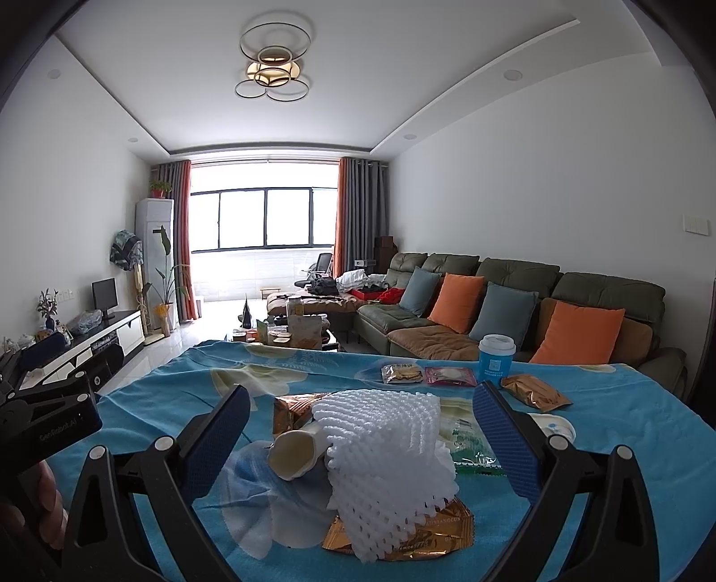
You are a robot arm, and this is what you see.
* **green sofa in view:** Yes
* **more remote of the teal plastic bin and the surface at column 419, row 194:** Can't see any teal plastic bin
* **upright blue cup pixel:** column 496, row 361
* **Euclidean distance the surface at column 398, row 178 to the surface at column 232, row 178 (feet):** 9.1
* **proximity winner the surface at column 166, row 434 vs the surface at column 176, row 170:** surface at column 166, row 434
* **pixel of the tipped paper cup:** column 293, row 455
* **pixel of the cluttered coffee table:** column 291, row 334
